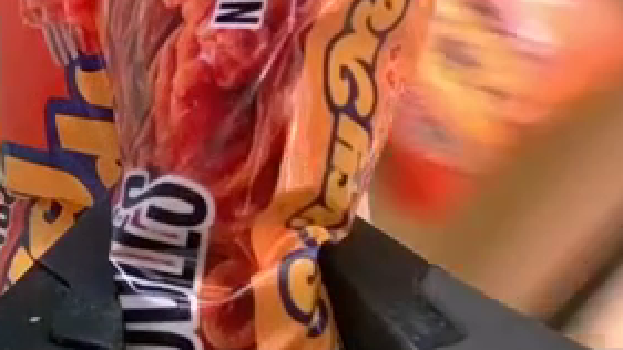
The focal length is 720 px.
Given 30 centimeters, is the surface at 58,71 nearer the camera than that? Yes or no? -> yes
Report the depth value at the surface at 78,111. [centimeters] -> 11.9
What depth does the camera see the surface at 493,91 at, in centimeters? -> 31.4
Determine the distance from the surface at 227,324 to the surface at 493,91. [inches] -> 10.4
